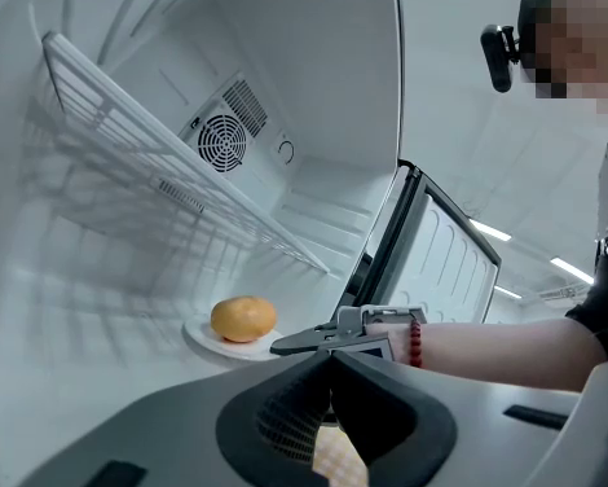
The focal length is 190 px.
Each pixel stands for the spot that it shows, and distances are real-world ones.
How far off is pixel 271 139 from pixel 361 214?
217 millimetres

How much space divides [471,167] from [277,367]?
4.024 metres

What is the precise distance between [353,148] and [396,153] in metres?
0.080

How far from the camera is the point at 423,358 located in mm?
138

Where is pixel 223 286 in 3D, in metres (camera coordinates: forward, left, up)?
(0.370, 0.160, -0.084)

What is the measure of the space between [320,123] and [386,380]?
1.213 ft

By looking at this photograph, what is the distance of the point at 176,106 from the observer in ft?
0.633

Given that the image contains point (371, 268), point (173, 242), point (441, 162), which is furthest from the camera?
point (441, 162)

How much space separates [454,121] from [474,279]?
3117 millimetres

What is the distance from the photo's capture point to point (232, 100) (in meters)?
0.247

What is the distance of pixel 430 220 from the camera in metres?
0.348

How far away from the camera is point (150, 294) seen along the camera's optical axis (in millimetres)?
246

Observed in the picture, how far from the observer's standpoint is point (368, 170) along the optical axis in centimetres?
36.4

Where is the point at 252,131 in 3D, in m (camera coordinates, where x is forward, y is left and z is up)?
(0.302, 0.088, 0.186)

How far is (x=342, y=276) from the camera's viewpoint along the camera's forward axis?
1.053ft

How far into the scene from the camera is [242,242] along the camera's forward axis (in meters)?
0.378

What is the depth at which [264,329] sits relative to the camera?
0.255m

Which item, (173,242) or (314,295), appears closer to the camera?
(173,242)

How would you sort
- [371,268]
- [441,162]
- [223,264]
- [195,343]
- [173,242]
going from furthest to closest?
[441,162] → [223,264] → [371,268] → [173,242] → [195,343]

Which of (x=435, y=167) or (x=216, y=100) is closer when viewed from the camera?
(x=216, y=100)

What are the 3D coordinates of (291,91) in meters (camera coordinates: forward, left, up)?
(0.274, 0.025, 0.245)

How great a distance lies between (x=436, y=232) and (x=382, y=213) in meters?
0.135
